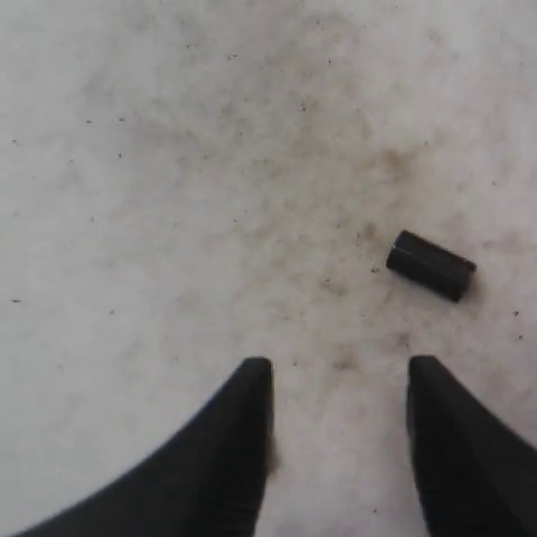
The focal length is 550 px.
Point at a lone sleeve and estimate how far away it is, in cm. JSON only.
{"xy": [431, 265], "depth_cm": 21.1}
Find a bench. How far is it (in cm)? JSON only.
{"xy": [151, 168], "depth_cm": 24.5}
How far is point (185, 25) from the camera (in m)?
0.259
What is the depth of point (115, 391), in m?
0.226
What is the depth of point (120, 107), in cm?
25.3
